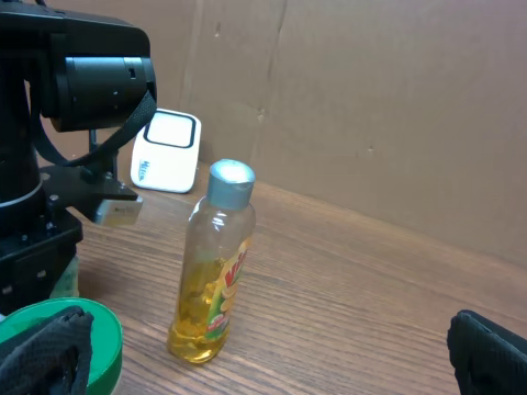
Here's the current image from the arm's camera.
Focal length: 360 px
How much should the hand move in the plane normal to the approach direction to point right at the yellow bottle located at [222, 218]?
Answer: Left 1.5 inches and down 1.7 inches
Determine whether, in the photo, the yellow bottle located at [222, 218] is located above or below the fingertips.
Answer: Above
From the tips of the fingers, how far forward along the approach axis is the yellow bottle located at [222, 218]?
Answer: 5.5 inches
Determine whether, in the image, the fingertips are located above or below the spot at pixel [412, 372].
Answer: Above
